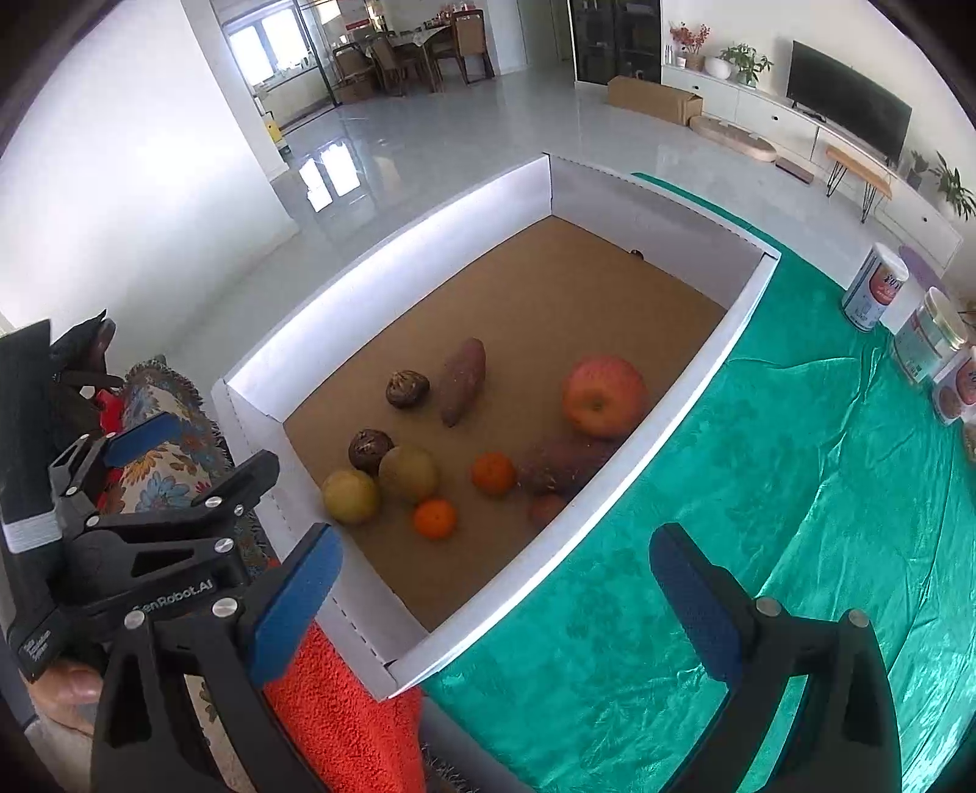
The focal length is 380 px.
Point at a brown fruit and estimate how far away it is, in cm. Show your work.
Pixel: (408, 387)
Edges: (398, 407), (416, 371)
Apparent size = √((416 - 398)² + (407 - 371)²) = 40 px
Real size ≈ 3.7 cm
Depth = focal length × real size / apparent size = 380 × 3.7 / 40 = 35.1 cm
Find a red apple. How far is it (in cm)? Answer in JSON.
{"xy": [604, 394], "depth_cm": 26.7}
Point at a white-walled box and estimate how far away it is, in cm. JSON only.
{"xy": [686, 240], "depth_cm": 33.3}
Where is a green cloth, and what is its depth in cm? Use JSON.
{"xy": [815, 474], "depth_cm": 26.2}
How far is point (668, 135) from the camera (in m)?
1.631
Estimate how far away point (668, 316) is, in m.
0.360
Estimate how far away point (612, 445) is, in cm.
27.8
